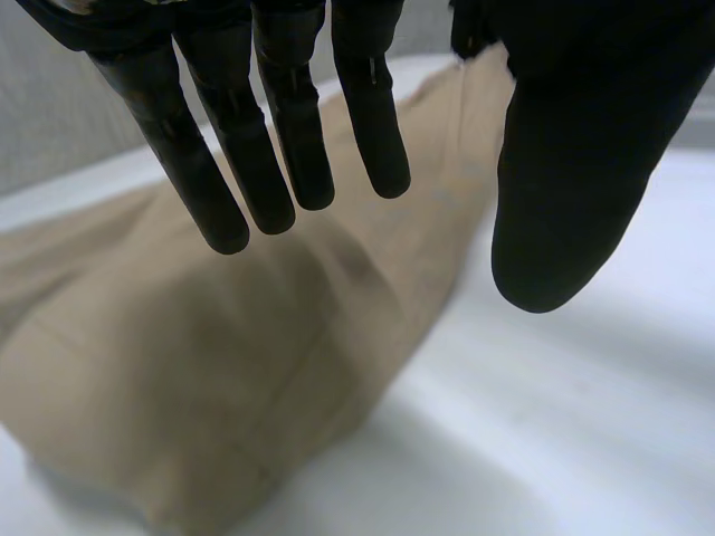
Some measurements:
Pixel (503, 440) sits 164 mm from the camera.
The depth of pixel (74, 161) exceeds that of pixel (594, 513) by 553 mm.
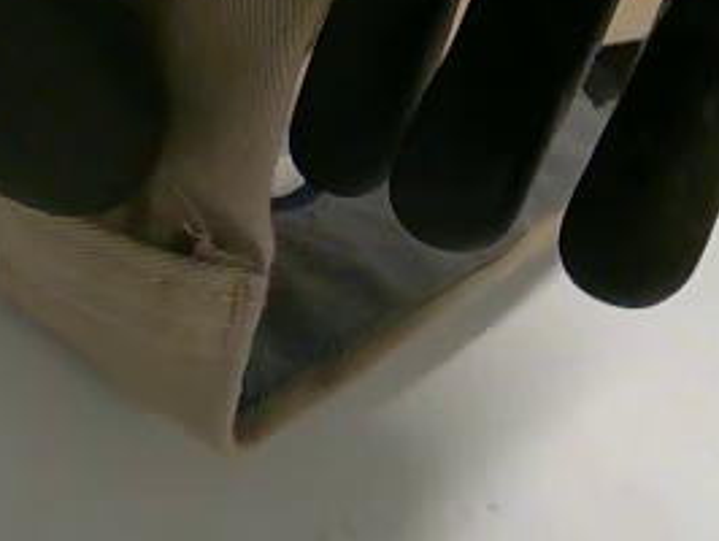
Pixel (452, 518) sits 178 mm from the camera.
The depth of pixel (641, 420) exceeds that of pixel (193, 482) by 85 mm.
